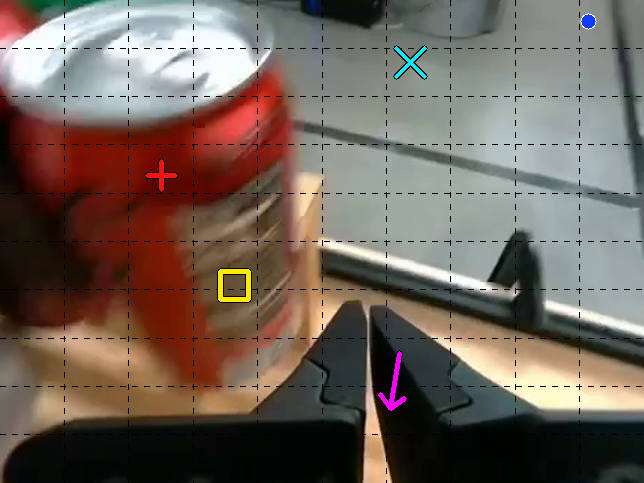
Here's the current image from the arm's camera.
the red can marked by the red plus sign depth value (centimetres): 9
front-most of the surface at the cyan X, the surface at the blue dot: surface at the cyan X
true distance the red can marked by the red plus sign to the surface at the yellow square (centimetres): 4
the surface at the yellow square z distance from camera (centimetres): 12
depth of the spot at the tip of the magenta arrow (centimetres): 8
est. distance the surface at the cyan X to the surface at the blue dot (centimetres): 133
